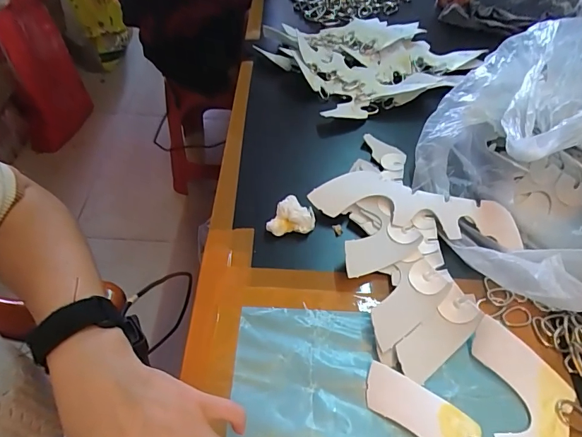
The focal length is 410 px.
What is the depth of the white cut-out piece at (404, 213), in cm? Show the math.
Edges: (311, 191), (518, 229)
Real span ≈ 22.6 cm
Span in pixels = √((518 − 311)² + (229 − 191)²) = 210 px
Depth = focal length × real span / span in pixels = 410 × 22.6 / 210 = 44.1 cm
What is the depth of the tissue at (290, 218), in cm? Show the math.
Edges: (265, 224), (315, 224)
Real span ≈ 5.2 cm
Span in pixels = 315 − 265 = 50 px
Depth = focal length × real span / span in pixels = 410 × 5.2 / 50 = 42.6 cm
